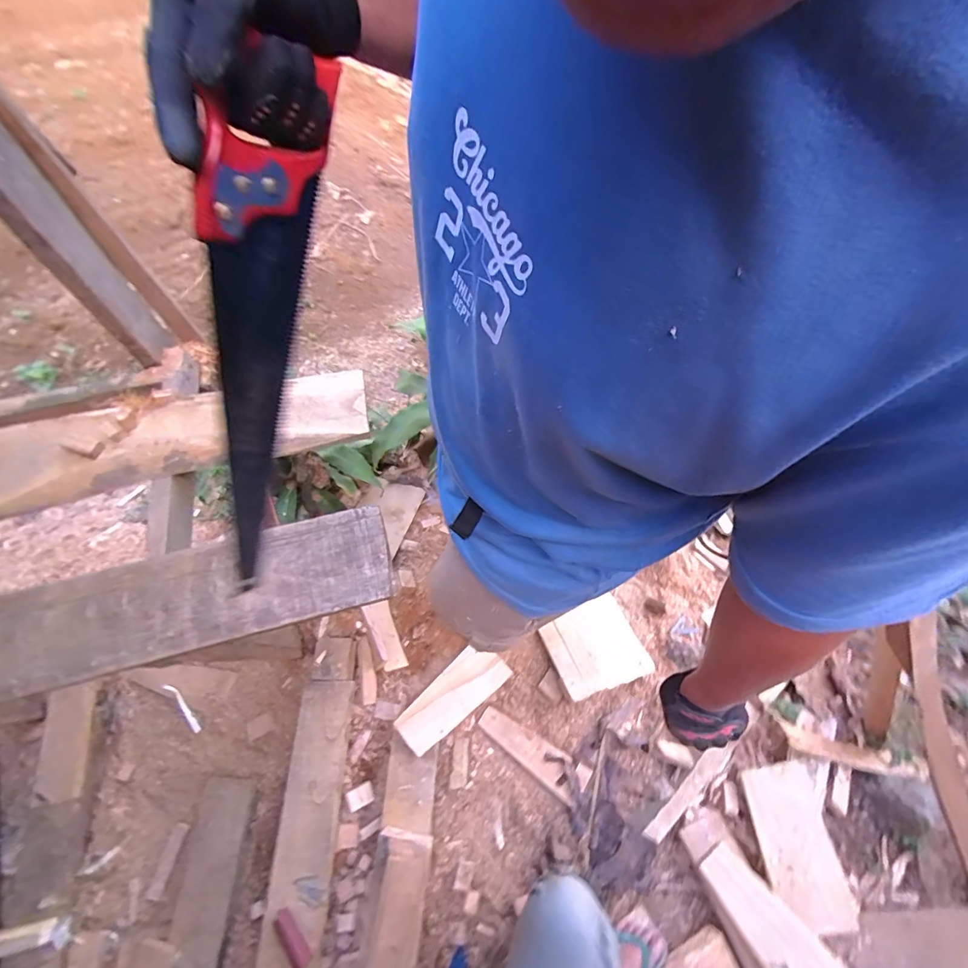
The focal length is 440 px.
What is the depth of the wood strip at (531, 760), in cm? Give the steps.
Endpoints: (477, 724), (584, 790)
True span ≈ 33.5 cm
Span in the image = √((584 − 477)² + (790 − 724)²) = 126 px
Distance = focal length × true span ÷ span in the image = 440 × 33.5 ÷ 126 = 117.0 cm
